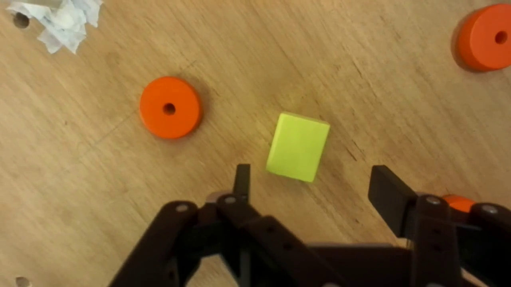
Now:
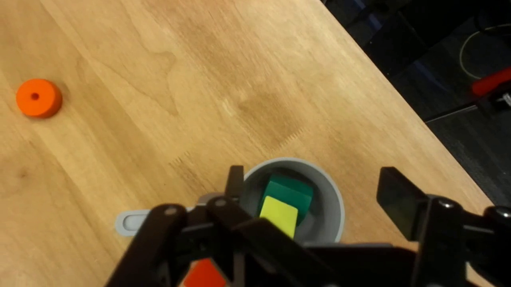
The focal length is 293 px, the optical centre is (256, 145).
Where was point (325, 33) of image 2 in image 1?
out of view
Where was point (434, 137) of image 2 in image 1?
out of view
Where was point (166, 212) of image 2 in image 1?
on the gripper
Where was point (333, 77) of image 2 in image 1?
out of view
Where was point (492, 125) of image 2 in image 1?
out of view
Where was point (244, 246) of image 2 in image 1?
on the gripper
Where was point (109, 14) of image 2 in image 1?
out of view
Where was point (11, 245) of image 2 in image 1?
out of view
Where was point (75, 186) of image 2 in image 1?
out of view
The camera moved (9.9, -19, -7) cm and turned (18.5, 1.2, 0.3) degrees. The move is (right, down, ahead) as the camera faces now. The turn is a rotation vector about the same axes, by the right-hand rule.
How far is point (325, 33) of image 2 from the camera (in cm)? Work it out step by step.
Same point in image 1: out of view, so can't triangulate
Depth ≈ 29.7 cm
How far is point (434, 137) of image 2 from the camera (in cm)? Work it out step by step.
Same point in image 1: out of view, so can't triangulate
Depth ≈ 28.9 cm
